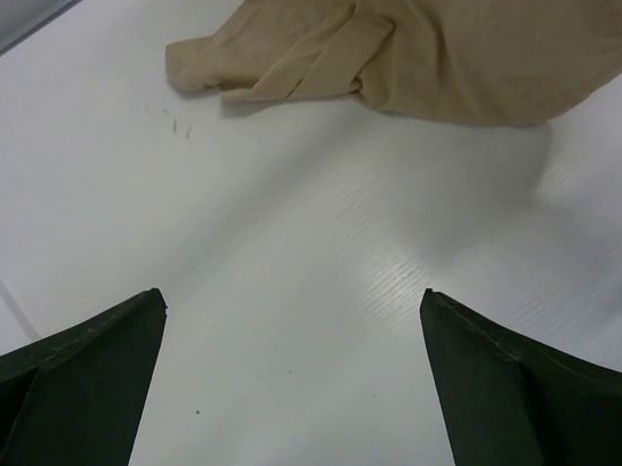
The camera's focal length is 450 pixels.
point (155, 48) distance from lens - 0.495 meters.
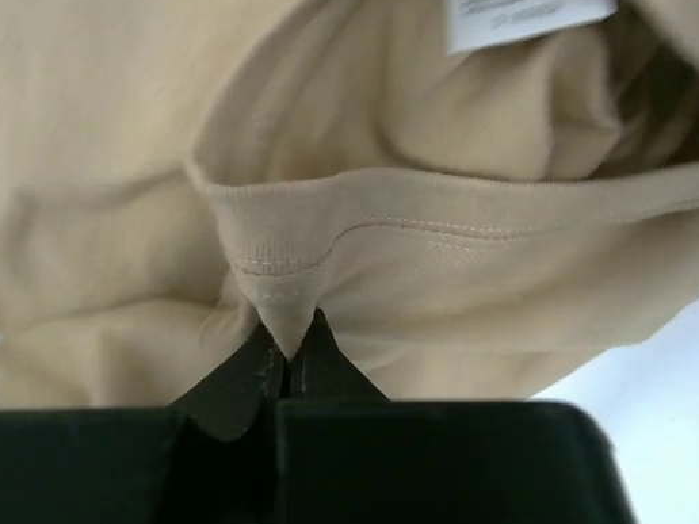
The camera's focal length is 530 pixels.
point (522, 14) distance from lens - 0.127 meters.
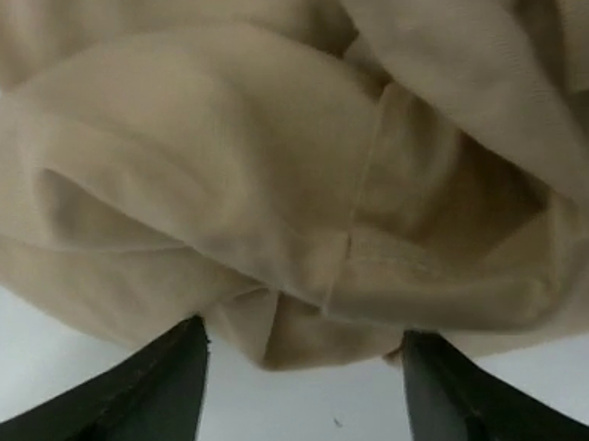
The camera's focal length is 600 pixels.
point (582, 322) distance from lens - 0.152 meters.
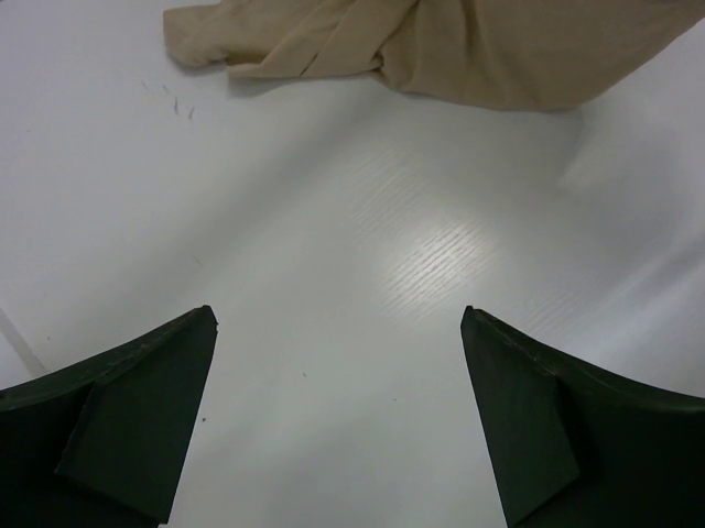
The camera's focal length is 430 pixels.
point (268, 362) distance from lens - 0.349 meters.
